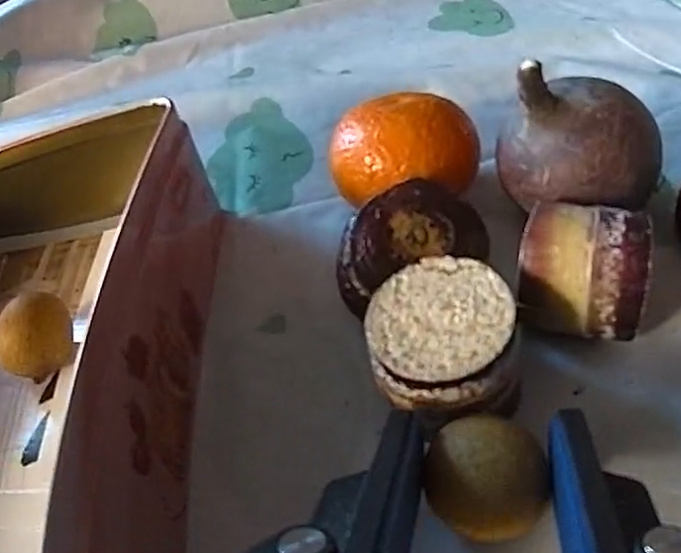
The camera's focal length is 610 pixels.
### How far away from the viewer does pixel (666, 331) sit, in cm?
Roughly 13.9 cm

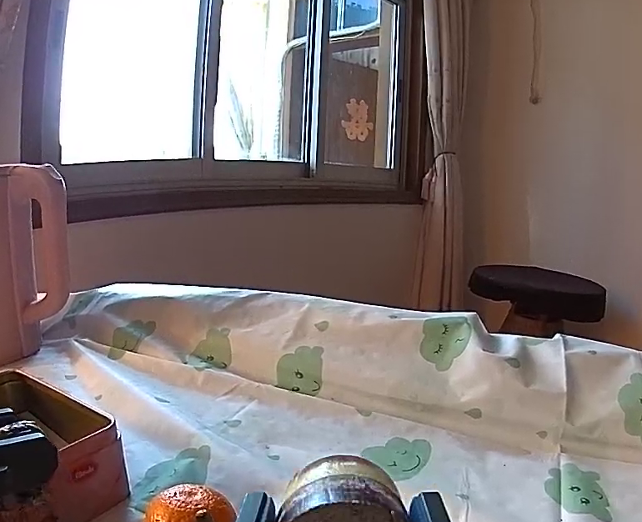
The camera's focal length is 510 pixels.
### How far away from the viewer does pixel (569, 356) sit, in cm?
Roughly 38.1 cm

